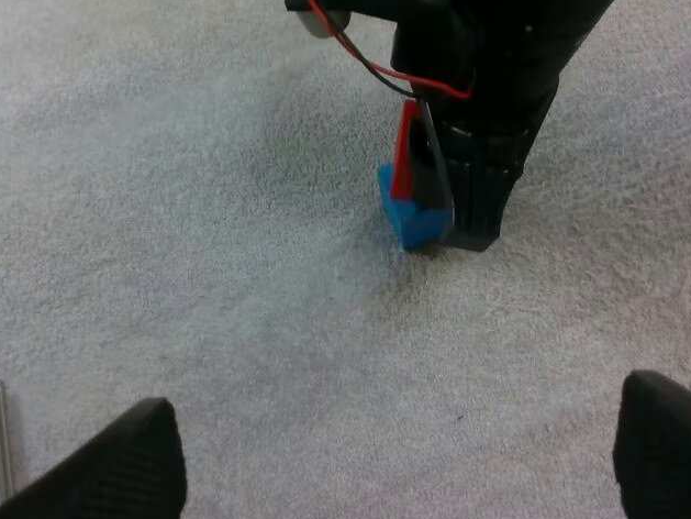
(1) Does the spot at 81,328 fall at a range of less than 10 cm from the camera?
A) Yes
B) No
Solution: B
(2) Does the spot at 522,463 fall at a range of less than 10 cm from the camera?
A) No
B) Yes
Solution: A
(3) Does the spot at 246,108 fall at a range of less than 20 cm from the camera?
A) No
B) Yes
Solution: A
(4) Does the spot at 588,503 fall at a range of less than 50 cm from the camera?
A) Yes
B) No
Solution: A
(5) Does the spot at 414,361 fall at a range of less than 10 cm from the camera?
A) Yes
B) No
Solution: B
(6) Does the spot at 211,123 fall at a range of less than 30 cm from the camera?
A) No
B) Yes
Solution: A
